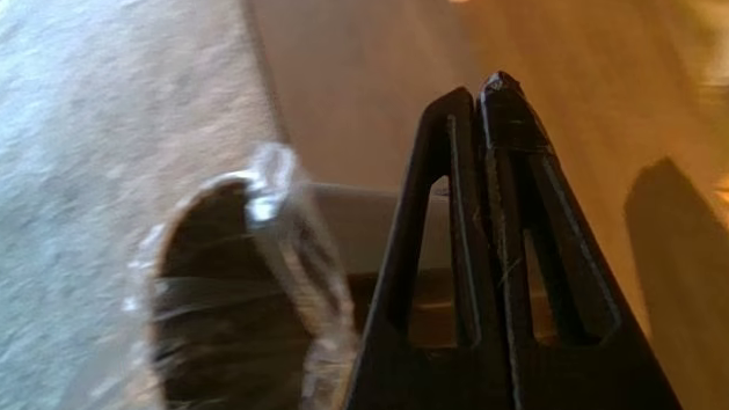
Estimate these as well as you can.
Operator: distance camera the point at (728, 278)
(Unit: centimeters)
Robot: About 20.9 centimeters.
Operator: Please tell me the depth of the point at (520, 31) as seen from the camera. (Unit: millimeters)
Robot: About 256 millimeters.
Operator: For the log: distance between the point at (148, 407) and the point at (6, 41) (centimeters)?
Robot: About 108.8 centimeters.
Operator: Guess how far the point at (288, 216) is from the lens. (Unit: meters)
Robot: About 0.432 meters.
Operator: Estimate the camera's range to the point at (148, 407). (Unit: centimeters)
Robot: About 54.8 centimeters.
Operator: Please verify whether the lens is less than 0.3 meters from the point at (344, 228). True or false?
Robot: False.
